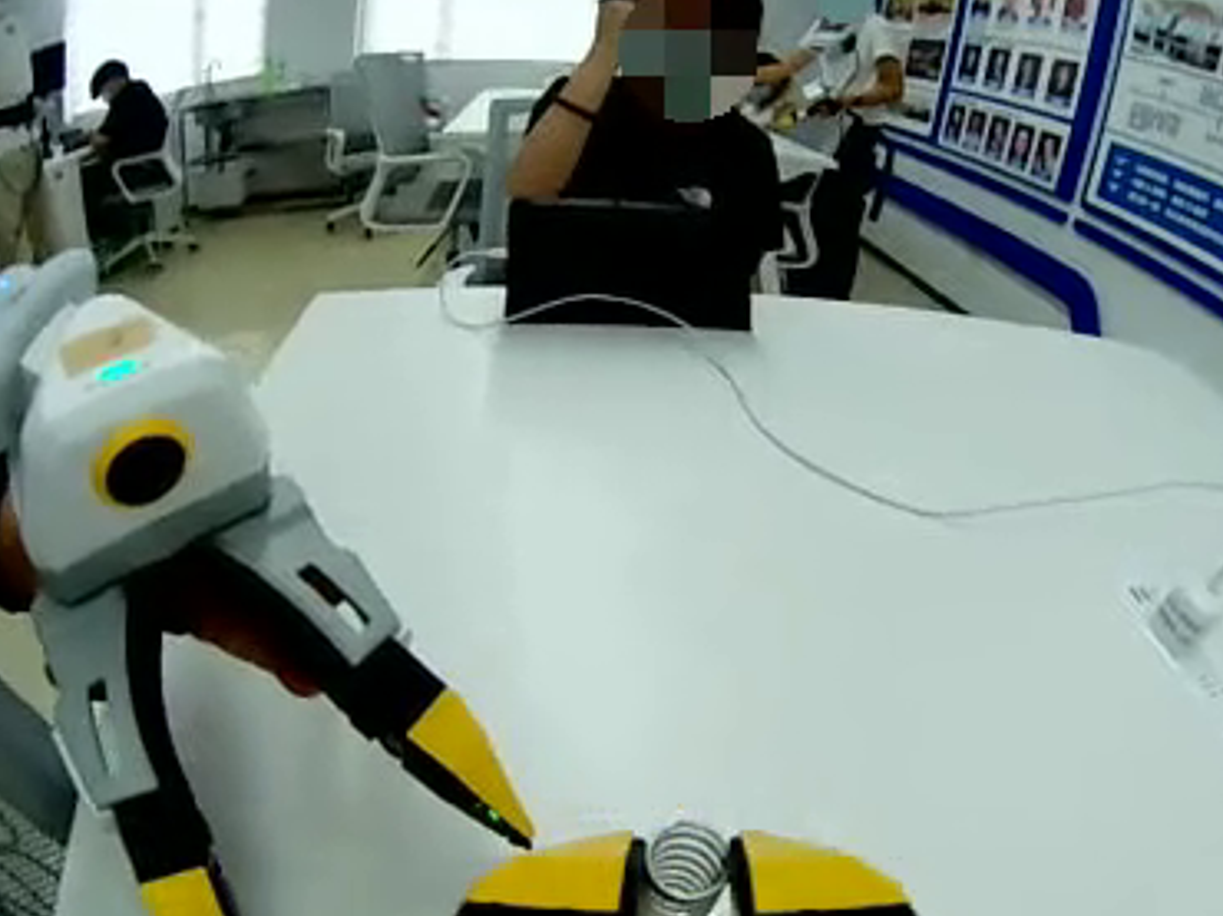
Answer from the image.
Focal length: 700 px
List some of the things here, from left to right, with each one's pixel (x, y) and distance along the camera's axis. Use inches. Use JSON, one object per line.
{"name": "gray mesh chair", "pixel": [150, 183], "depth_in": 101.1}
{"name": "gray mesh chair", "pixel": [391, 87], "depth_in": 76.3}
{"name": "gray mesh chair", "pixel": [507, 124], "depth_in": 45.0}
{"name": "black laptop", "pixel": [570, 259], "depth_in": 21.9}
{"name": "white plug", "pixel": [1188, 613], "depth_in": 13.2}

